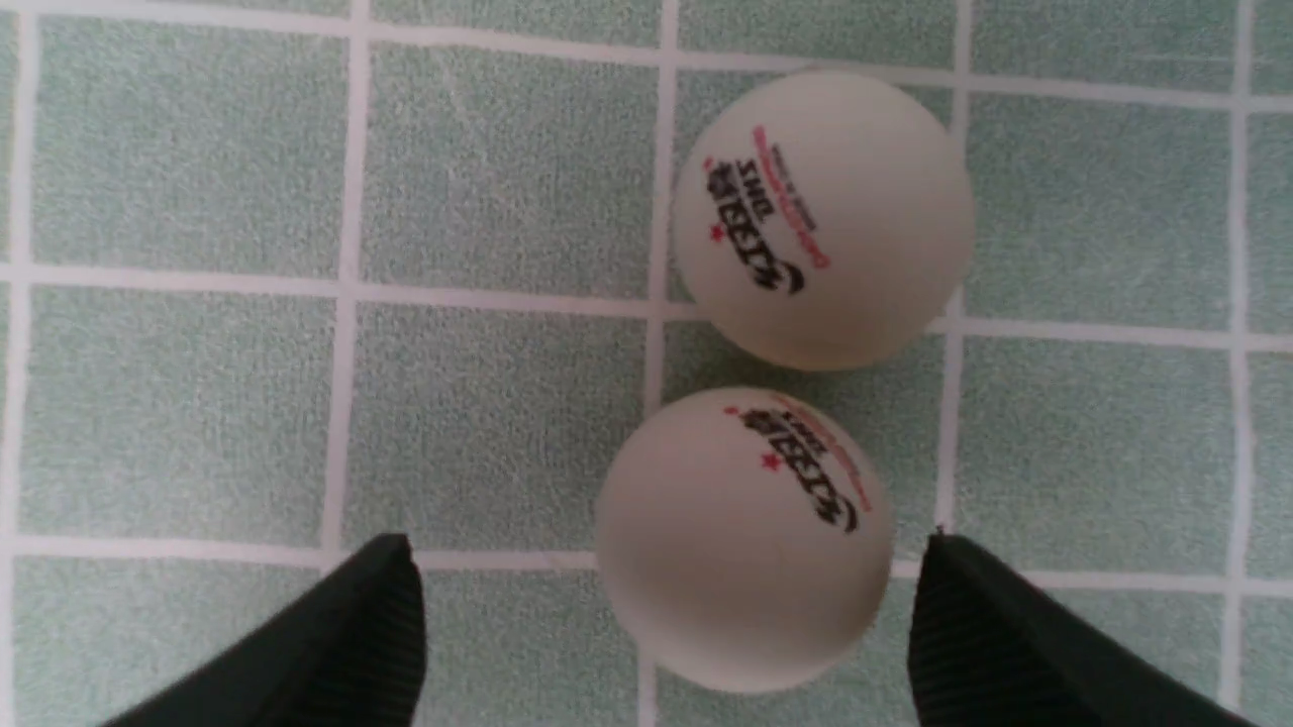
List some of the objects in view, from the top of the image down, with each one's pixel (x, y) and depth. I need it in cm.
white ping pong ball: [824, 218]; 11.0 cm
white ping pong ball: [743, 538]; 10.8 cm

